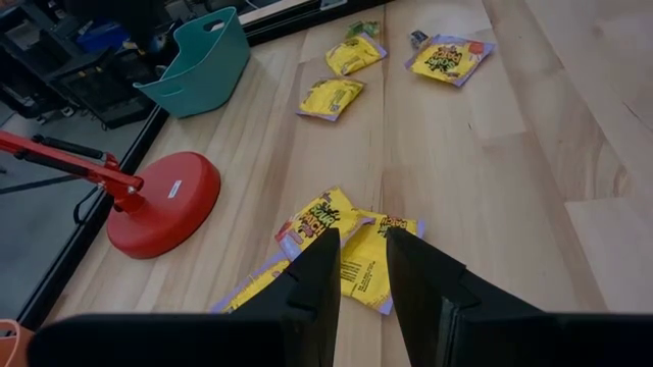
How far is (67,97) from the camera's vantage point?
2.803m

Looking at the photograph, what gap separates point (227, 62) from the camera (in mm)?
527

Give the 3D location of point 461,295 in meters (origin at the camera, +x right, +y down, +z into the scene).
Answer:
(0.025, 0.021, 0.063)

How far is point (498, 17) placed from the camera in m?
0.420

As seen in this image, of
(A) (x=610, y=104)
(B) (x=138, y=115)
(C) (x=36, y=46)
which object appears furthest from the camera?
(C) (x=36, y=46)

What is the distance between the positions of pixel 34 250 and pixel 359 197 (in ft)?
8.534

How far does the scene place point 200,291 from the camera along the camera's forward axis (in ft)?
1.044

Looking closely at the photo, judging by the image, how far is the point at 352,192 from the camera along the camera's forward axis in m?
0.327

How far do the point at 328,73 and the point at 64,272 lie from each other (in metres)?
0.427

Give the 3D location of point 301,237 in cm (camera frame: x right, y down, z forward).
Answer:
(-2.4, 4.5, 29.7)

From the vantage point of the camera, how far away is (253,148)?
0.432m

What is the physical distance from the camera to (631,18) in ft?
1.115

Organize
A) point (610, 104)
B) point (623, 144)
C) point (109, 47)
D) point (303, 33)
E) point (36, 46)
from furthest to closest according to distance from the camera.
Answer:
point (36, 46) > point (109, 47) > point (303, 33) > point (610, 104) > point (623, 144)

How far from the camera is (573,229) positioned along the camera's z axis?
0.765ft

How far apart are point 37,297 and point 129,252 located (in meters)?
0.120

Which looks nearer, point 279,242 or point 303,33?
point 279,242

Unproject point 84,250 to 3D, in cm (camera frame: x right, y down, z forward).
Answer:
(-31.5, 8.2, 42.1)

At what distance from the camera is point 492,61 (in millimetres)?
373

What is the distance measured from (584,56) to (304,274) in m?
0.398

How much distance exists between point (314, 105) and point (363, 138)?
0.093 metres

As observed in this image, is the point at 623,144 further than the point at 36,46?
No

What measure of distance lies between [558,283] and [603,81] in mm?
212
